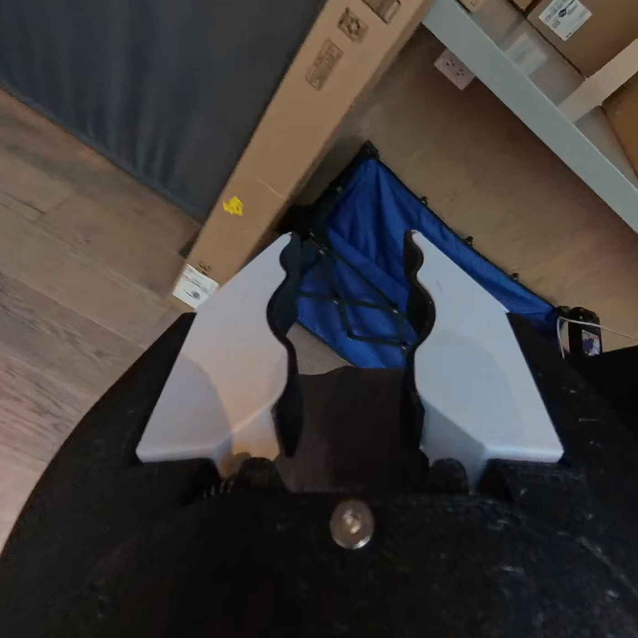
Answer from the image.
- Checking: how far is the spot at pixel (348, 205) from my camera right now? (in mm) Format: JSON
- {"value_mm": 1329}
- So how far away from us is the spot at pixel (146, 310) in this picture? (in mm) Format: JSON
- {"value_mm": 1220}
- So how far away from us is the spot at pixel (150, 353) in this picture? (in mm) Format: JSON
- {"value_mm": 88}
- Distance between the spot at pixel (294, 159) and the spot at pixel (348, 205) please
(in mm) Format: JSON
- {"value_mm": 560}
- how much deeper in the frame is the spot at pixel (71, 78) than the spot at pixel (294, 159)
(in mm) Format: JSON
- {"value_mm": 297}
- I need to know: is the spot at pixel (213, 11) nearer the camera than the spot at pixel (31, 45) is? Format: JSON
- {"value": true}
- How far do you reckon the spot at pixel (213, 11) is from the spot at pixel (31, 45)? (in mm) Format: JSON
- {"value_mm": 613}
